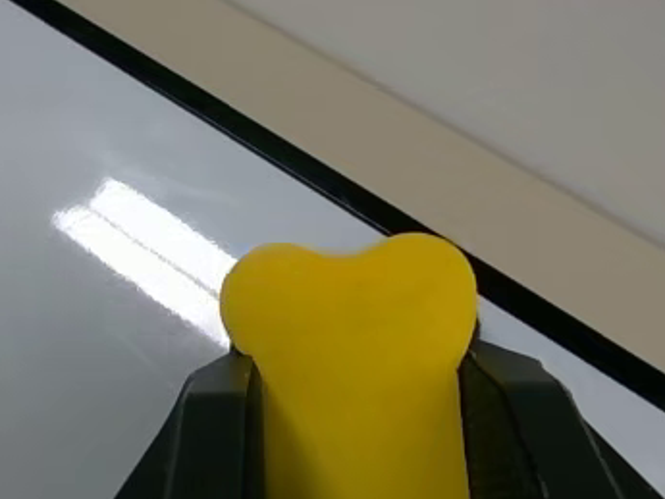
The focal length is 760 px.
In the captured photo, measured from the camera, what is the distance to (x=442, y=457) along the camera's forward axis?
89 mm

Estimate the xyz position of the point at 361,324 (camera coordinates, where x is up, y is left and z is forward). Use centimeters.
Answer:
(-1.0, -0.4, 9.5)

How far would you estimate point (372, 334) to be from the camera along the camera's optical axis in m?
0.095

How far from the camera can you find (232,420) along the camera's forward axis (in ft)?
0.249

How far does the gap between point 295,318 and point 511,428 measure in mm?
31

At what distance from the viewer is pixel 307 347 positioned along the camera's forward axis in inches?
3.70

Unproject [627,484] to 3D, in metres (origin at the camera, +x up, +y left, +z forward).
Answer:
(-0.022, -0.027, 0.070)

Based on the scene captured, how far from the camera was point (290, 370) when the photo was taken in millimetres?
93

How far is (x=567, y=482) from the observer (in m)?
0.068

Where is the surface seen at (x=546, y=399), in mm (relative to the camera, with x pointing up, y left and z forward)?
(-16, -22, 80)

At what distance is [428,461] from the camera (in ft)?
0.290

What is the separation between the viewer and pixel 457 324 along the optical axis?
0.313 ft

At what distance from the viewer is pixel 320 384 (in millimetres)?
92
